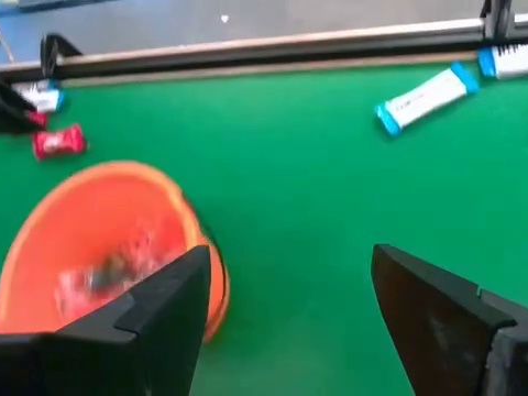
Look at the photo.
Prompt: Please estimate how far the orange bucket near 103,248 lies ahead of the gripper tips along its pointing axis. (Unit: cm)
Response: 19.9cm.

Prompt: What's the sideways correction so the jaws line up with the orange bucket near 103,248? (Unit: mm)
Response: 161mm to the left.

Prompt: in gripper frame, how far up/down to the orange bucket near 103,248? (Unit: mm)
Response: 103mm down.

